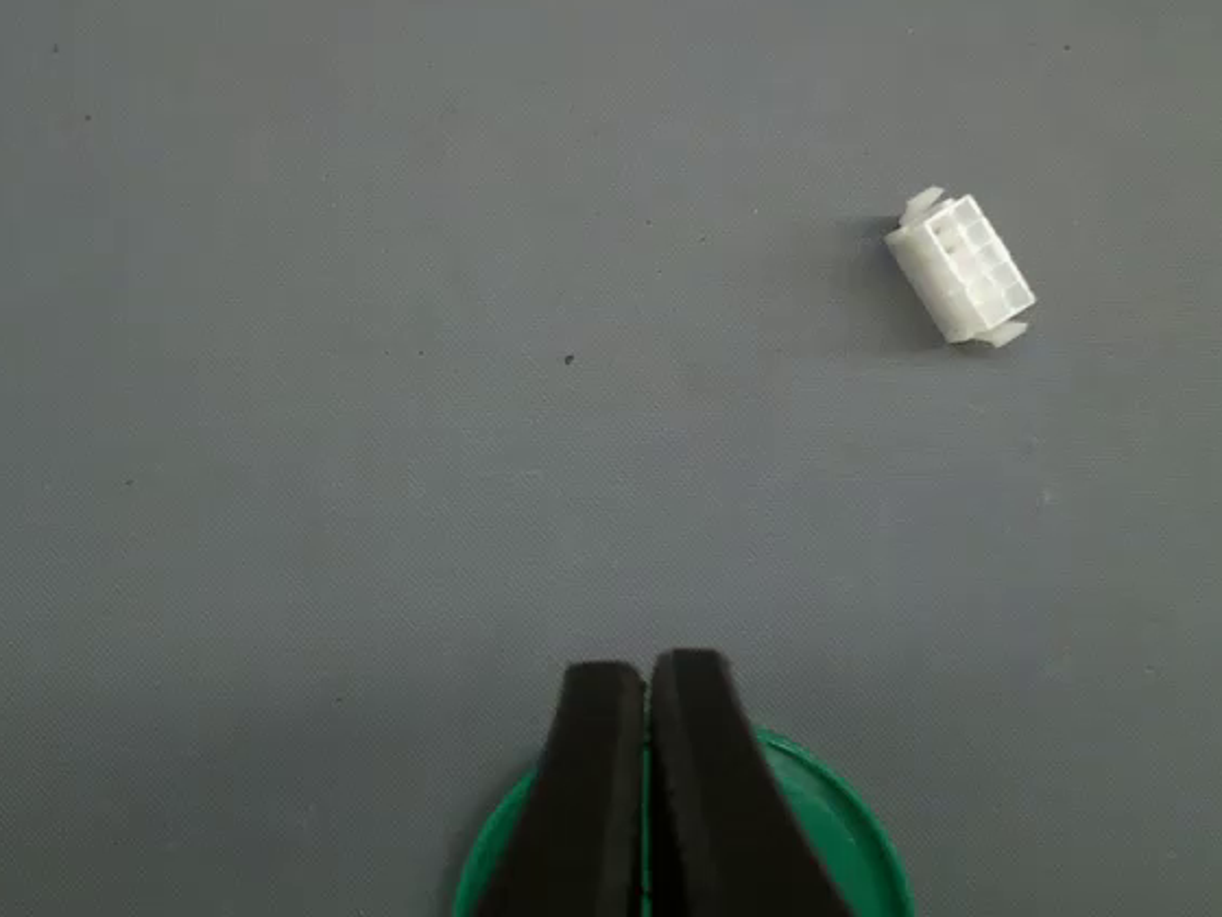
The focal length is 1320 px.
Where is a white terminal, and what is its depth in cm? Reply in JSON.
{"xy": [948, 249], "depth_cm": 24.0}
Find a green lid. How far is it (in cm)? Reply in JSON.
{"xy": [841, 830], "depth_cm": 25.4}
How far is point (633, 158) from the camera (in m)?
0.258
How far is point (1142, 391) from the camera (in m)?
0.256
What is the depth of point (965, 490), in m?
0.257
